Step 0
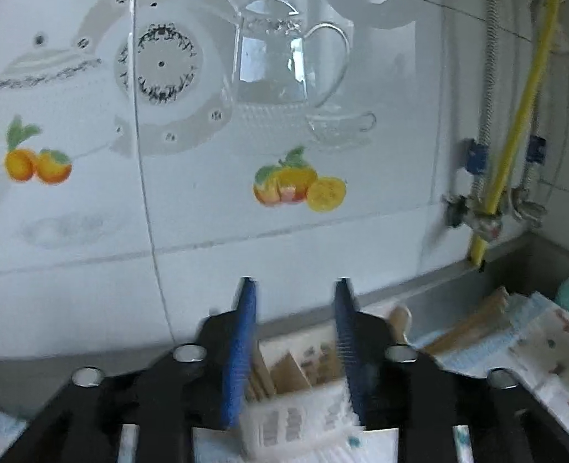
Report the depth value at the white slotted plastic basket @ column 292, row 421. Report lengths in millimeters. 276
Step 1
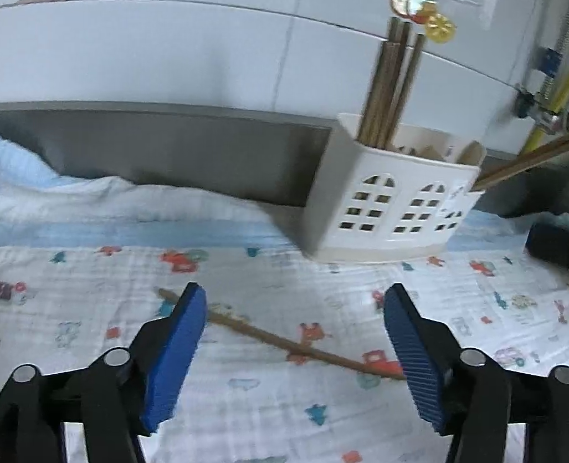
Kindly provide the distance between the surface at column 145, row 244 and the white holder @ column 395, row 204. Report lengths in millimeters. 246
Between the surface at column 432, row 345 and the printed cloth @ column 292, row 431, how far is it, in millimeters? 181
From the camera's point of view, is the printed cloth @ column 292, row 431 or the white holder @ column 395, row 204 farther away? white holder
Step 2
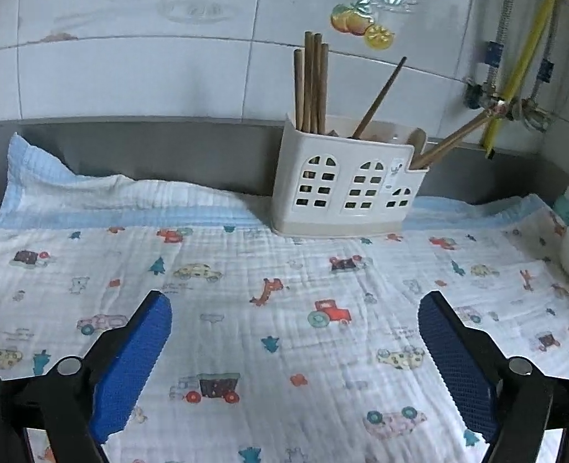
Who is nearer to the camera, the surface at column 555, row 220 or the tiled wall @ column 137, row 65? tiled wall @ column 137, row 65
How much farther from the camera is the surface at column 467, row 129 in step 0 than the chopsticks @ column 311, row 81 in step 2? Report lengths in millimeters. 86
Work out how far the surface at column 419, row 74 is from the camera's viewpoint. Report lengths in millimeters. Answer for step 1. 354
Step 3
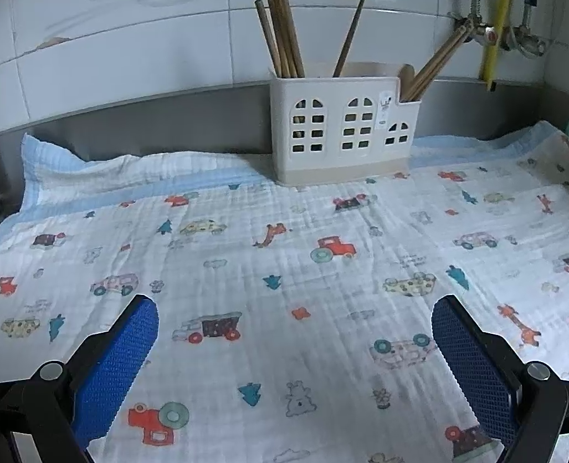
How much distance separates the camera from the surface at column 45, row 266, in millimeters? 316
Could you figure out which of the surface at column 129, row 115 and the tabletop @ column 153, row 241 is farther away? surface at column 129, row 115
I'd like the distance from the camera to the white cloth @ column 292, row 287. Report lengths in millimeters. 298
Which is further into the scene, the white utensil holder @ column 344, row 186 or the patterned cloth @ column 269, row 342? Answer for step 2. white utensil holder
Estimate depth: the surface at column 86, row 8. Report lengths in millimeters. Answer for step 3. 330
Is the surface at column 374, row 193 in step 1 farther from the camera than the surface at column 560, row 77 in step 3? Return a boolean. false
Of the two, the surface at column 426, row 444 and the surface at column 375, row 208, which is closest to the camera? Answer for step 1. surface at column 426, row 444
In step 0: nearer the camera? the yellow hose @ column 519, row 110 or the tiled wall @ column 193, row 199 tiled wall
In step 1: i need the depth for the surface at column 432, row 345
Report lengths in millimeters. 79
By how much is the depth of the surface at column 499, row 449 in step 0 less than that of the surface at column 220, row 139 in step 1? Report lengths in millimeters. 293
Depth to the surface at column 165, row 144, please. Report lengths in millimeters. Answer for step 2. 421
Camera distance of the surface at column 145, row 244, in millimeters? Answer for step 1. 318
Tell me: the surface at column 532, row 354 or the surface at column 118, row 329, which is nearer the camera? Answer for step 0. surface at column 118, row 329
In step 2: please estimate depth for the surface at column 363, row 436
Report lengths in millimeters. 229
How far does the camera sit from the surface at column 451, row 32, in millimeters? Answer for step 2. 418
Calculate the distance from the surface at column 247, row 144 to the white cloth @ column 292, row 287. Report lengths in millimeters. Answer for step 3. 261
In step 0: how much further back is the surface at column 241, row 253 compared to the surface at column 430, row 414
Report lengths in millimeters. 274
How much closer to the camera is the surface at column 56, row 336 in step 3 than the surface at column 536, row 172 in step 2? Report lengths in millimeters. 361
